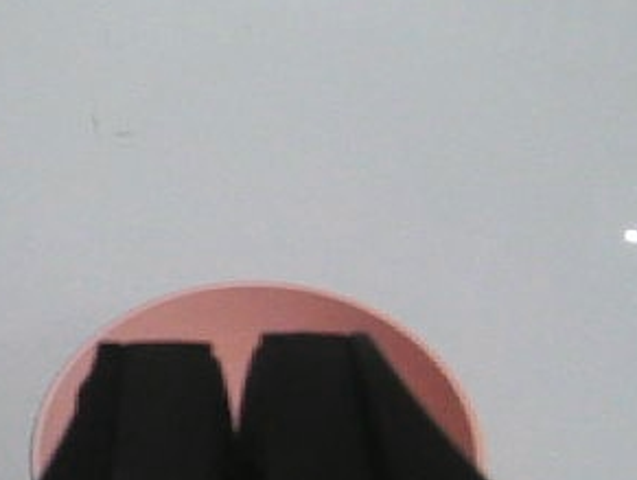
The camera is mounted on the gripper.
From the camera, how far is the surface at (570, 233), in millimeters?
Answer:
512mm
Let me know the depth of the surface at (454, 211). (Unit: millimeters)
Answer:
520mm
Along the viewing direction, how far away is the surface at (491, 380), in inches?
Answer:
17.2in
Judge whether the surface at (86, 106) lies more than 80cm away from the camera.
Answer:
no
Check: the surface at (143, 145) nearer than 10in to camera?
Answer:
no
